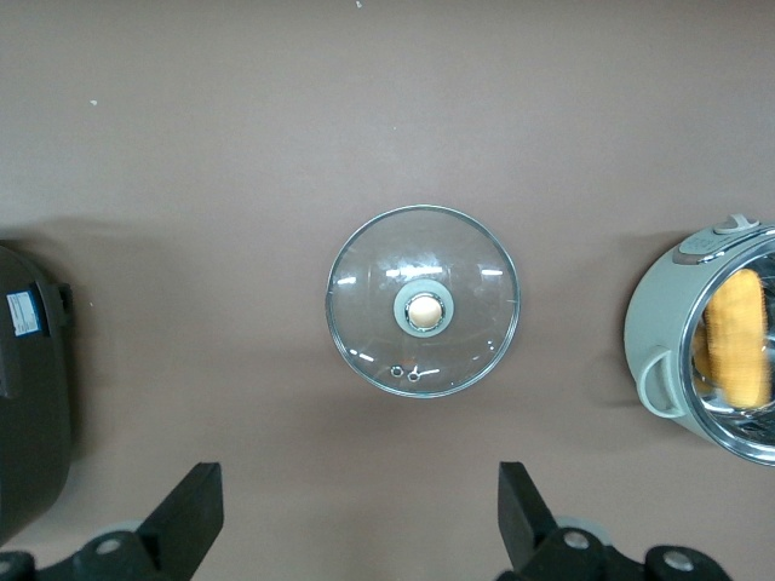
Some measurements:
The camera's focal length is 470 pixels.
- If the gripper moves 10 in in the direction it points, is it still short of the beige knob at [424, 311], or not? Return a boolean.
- true
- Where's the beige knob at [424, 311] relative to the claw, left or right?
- right
